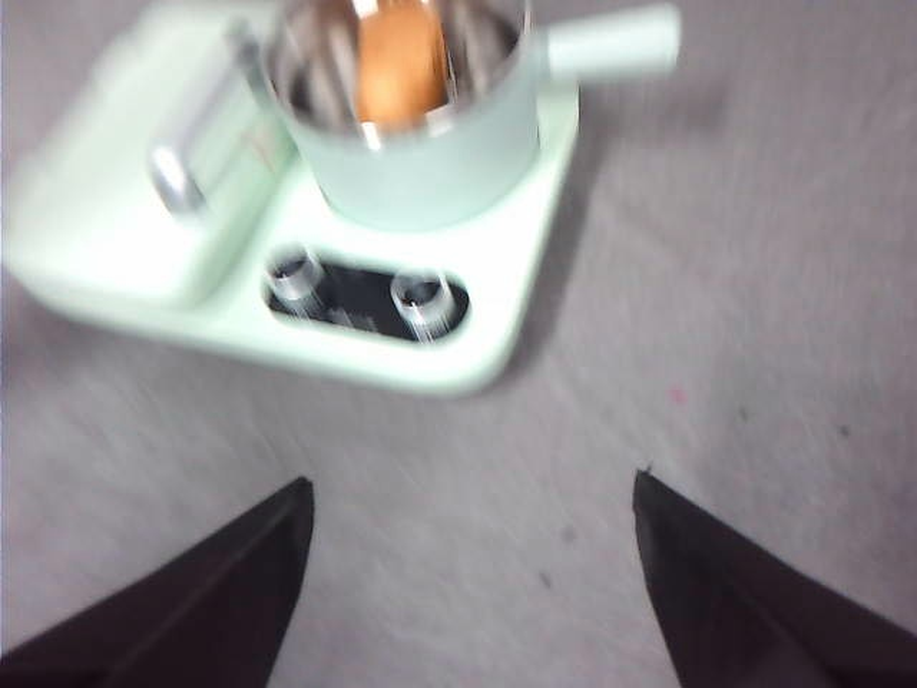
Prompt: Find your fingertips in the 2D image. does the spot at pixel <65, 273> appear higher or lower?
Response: higher

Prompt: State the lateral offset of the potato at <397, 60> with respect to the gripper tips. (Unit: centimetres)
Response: 4.1 centimetres to the left

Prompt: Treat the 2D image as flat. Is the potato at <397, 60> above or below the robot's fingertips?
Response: above

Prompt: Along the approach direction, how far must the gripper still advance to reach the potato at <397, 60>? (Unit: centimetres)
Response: approximately 29.0 centimetres

